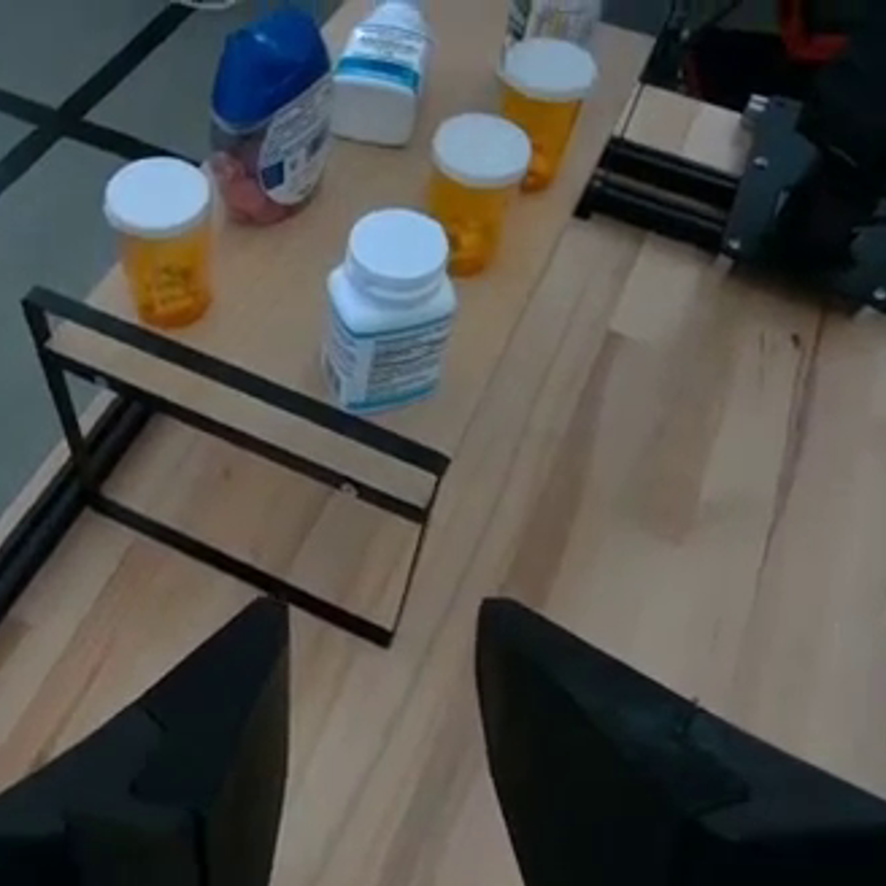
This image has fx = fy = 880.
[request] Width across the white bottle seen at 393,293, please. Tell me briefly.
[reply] The real-world width of the white bottle seen at 393,293 is close to 2 in.
